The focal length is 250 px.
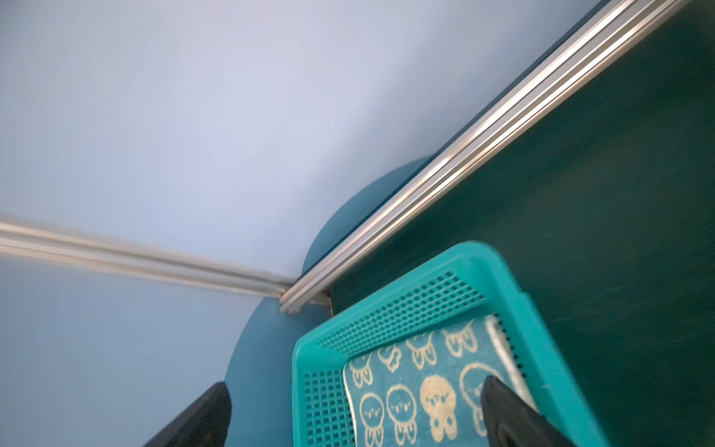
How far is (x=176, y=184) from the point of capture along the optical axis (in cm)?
31.4

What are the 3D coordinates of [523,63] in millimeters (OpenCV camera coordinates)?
(202, -188, 298)

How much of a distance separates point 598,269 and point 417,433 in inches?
10.84

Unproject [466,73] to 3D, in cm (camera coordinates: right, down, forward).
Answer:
(12.9, -17.0, 28.8)

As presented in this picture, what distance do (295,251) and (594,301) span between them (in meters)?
0.421

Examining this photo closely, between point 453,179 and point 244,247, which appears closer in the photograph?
point 453,179

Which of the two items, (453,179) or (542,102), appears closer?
(542,102)

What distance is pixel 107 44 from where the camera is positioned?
0.205 m

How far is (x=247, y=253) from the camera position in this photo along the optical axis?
451 mm

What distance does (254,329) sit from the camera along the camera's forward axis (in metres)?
0.463

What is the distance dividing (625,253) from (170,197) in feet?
1.664

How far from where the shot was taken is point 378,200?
0.415 m

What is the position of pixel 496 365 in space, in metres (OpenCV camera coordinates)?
(0.157, 0.137, 0.276)

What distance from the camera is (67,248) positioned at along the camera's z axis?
1.061ft

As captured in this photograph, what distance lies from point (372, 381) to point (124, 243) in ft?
1.366

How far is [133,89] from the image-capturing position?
0.761ft

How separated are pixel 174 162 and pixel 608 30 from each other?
462 millimetres

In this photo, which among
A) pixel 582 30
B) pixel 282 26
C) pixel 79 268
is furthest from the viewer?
pixel 79 268

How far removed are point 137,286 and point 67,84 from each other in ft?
0.845

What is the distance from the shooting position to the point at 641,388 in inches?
8.28

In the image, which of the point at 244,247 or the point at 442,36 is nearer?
the point at 442,36

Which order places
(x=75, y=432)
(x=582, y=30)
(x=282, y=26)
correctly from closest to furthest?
(x=282, y=26) → (x=582, y=30) → (x=75, y=432)

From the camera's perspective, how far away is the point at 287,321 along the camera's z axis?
51.3 centimetres
